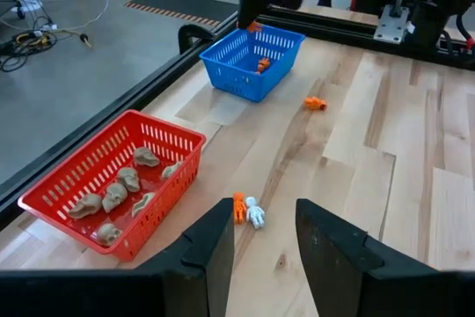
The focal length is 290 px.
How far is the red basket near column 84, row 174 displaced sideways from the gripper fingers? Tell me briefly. Looks like 17.9 cm left.
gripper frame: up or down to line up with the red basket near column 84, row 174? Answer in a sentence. The gripper should go down.
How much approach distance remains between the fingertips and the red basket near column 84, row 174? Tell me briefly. 18.5 cm ahead.
